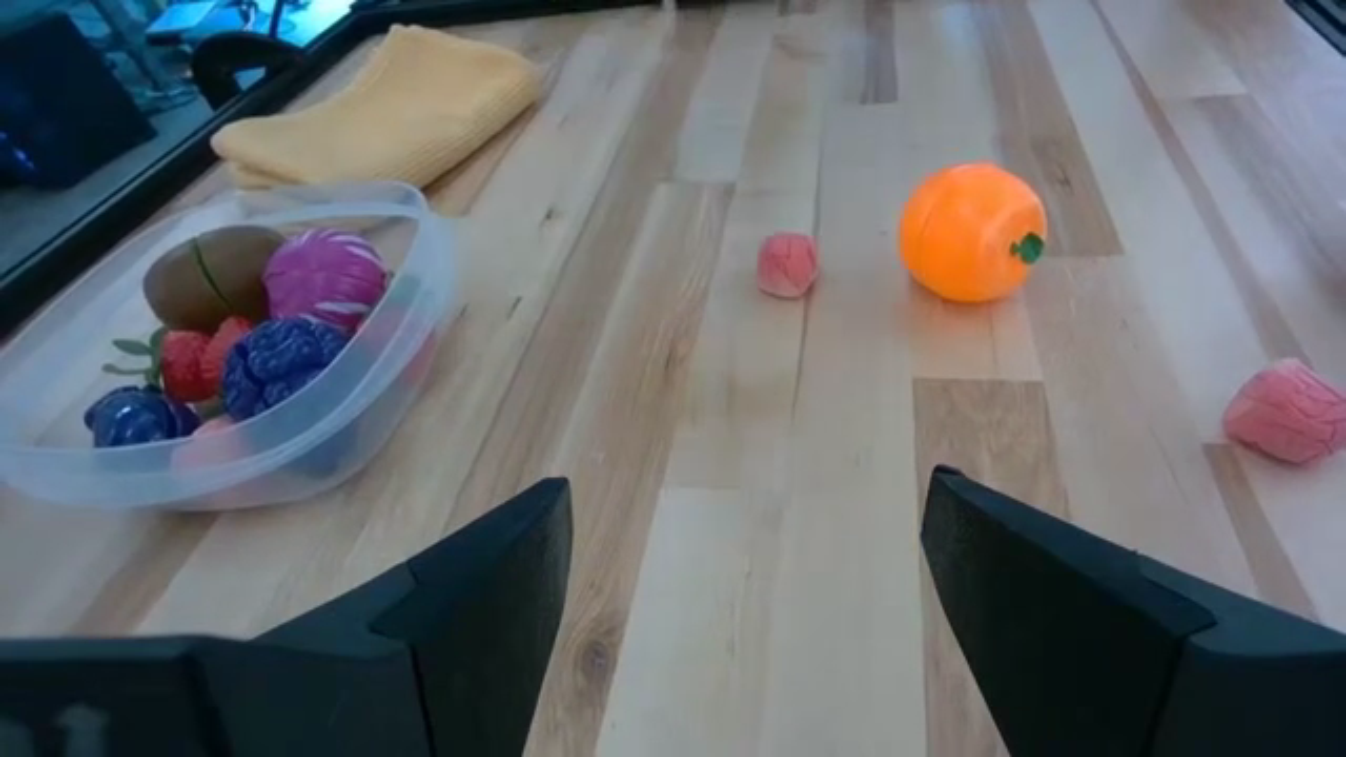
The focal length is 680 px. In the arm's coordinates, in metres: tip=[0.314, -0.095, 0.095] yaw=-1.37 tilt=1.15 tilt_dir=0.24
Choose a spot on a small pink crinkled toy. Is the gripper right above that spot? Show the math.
Small pink crinkled toy: pixel (1288, 408)
Where the gripper would land: (759, 747)
Offset right in the picture ≈ 0.171 m
Offset up in the picture ≈ 0.078 m
Picture right, in the arm's axes = (cos(yaw), sin(yaw)) = (cos(-1.37), sin(-1.37)) = (0.199, -0.980)
Picture up, in the arm's axes = (-sin(yaw), cos(yaw)) = (0.980, 0.199)
Move = offset right · picture right + offset up · picture up = 0.171 · (0.199, -0.980) + 0.078 · (0.980, 0.199) = (0.110, -0.152) m
Target = tip + move = (0.314, -0.095) + (0.110, -0.152) = (0.424, -0.247) m
Distance to move = √(0.110² + (-0.152)²) = 0.188 m
Lined up (within 0.02 m)? 0.188 ≥ 0.02, so no
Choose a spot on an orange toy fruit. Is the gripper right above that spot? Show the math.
Orange toy fruit: pixel (974, 217)
Where the gripper would land: (759, 747)
Offset right in the picture ≈ 0.098 m
Offset up in the picture ≈ 0.167 m
Picture right, in the arm's axes = (cos(yaw), sin(yaw)) = (cos(-1.37), sin(-1.37)) = (0.199, -0.980)
Picture up, in the arm's axes = (-sin(yaw), cos(yaw)) = (0.980, 0.199)
Move = offset right · picture right + offset up · picture up = 0.098 · (0.199, -0.980) + 0.167 · (0.980, 0.199) = (0.183, -0.063) m
Target = tip + move = (0.314, -0.095) + (0.183, -0.063) = (0.497, -0.158) m
Distance to move = √(0.183² + (-0.063)²) = 0.194 m
Lined up (within 0.02 m)? 0.194 ≥ 0.02, so no
